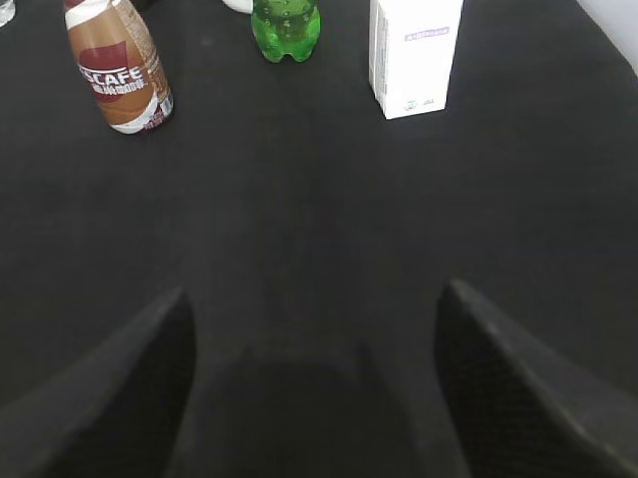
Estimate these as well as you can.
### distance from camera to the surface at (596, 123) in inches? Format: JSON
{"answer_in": 13.7}

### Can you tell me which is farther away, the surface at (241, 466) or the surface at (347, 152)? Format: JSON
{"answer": "surface at (347, 152)"}

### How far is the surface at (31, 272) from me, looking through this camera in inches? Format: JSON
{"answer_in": 12.5}

